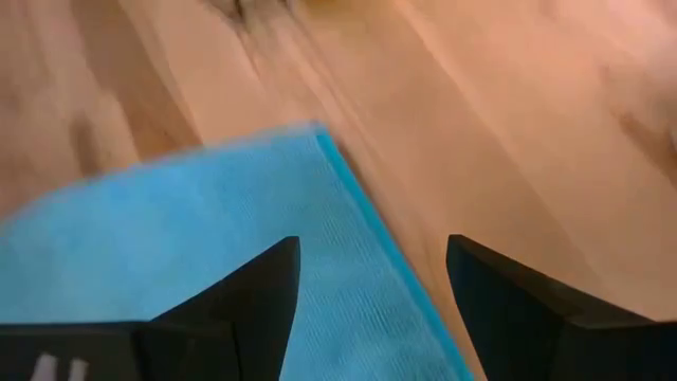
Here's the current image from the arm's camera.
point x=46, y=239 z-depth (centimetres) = 22.2
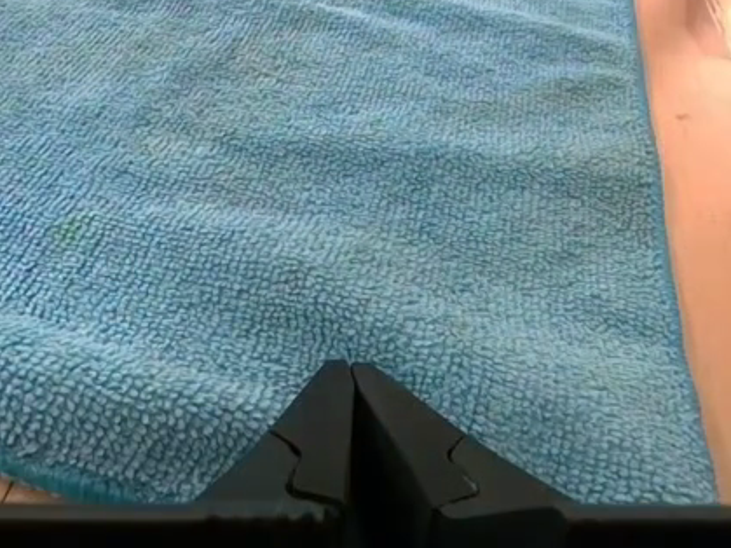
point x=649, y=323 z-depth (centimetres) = 13.0
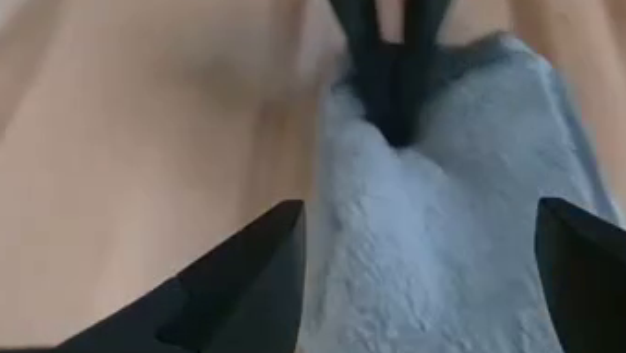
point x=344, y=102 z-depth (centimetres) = 21.3
